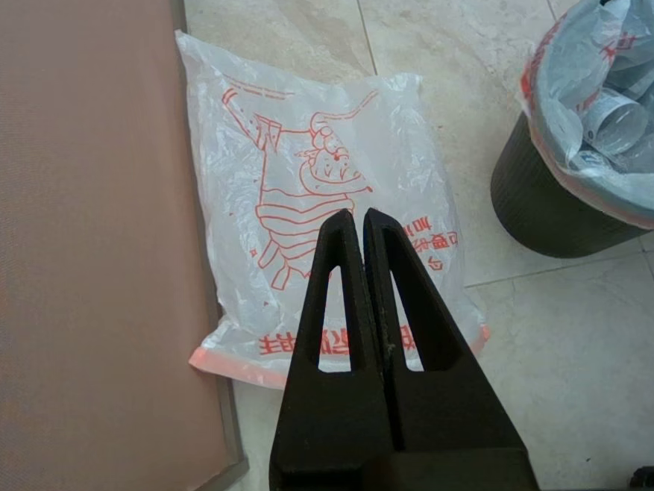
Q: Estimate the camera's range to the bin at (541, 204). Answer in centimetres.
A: Around 60.5 centimetres
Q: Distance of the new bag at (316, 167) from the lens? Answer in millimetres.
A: Around 671 millimetres
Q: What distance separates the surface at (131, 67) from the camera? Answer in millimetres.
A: Around 549 millimetres
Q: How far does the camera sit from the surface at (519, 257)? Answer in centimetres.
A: Around 72.2 centimetres
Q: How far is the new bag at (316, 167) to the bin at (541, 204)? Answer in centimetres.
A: Around 28.8 centimetres
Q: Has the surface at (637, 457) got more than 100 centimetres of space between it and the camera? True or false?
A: False
